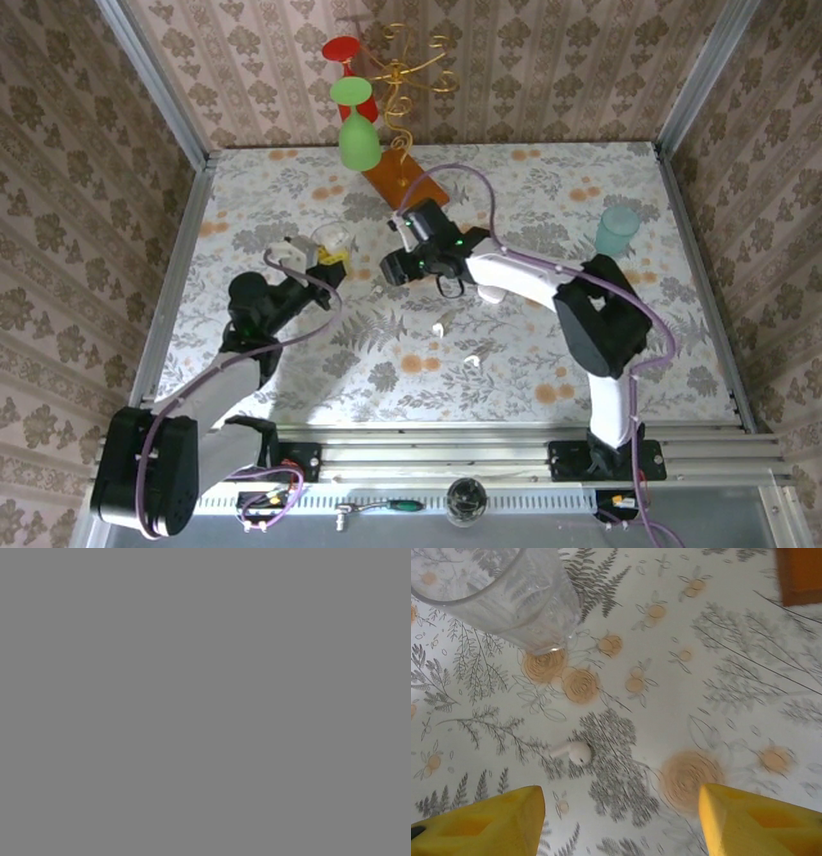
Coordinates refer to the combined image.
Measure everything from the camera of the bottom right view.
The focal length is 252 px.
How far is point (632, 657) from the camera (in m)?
0.192
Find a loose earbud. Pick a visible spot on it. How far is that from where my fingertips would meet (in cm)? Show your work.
Where the fingertips would meet: pixel (621, 797), depth: about 9.3 cm
Loose earbud: pixel (575, 752), depth: about 17.9 cm
Ahead = object depth - fingertip depth = 17.9 - 9.3 = 8.6 cm
Right of the fingertips: about -3.2 cm
Down from the fingertips: about 0.0 cm
Straight-line distance = sqrt(ahead^2 + right^2 + down^2) = sqrt(8.6^2 + (-3.2)^2 + 0.0^2) = 9.2 cm
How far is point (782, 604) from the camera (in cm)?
17.4
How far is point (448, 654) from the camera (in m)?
0.235
